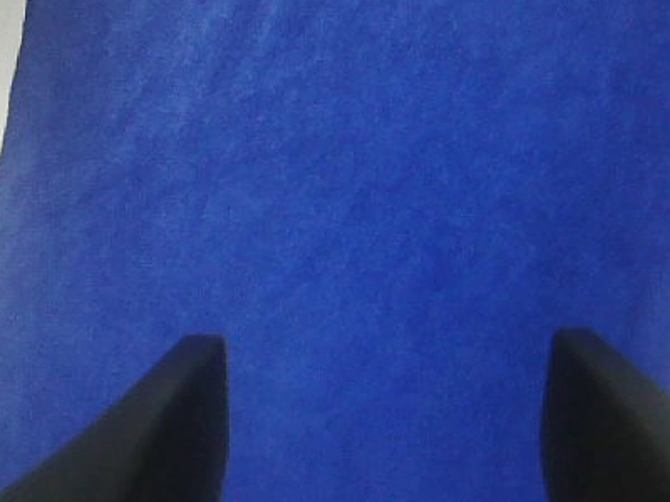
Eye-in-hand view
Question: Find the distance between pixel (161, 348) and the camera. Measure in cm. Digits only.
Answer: 39.7

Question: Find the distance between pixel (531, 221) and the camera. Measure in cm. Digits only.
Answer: 30.1

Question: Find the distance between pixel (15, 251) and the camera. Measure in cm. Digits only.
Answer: 43.7

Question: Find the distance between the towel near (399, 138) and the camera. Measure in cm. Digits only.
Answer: 32.2

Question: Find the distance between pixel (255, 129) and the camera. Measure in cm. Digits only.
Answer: 35.5

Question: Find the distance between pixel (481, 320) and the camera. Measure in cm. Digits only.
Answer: 31.7

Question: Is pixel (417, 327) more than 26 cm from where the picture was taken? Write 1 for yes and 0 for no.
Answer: 1

